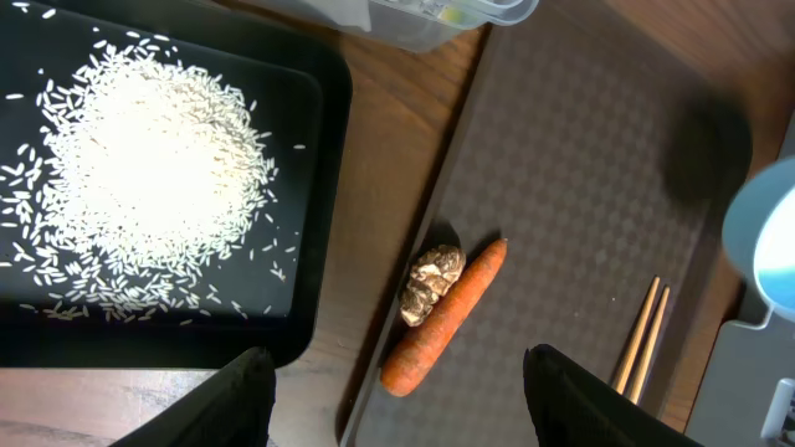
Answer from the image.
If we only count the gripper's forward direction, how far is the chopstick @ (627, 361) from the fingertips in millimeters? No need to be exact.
about 205mm
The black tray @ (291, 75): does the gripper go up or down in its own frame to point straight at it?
up
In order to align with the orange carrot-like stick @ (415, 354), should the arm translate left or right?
right
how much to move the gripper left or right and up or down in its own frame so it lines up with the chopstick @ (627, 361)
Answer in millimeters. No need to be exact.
209mm to the right / 203mm down
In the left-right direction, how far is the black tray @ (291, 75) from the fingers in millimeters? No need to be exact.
67mm to the left
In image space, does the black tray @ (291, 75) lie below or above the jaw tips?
above
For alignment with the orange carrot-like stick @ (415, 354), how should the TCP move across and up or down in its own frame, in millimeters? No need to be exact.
11mm to the right / 124mm down
